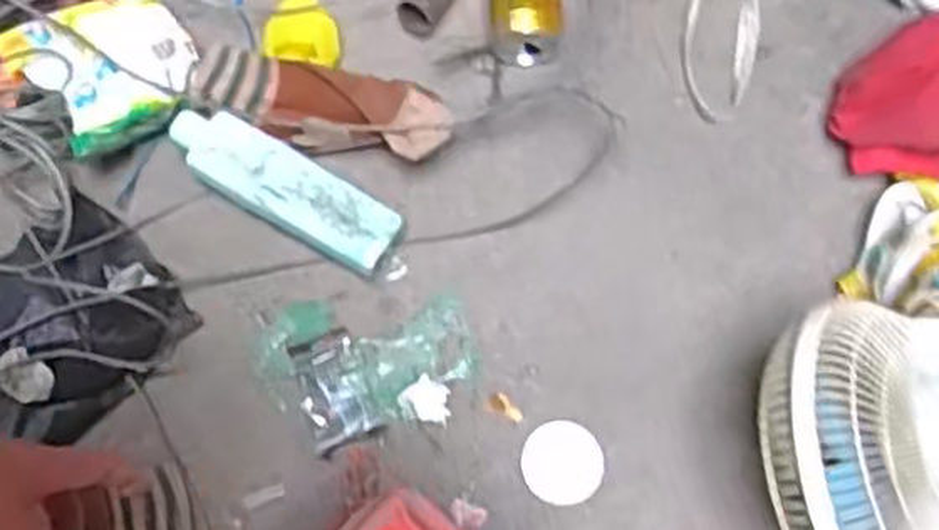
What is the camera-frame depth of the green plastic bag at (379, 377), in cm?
80.9
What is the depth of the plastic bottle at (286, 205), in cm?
83.3
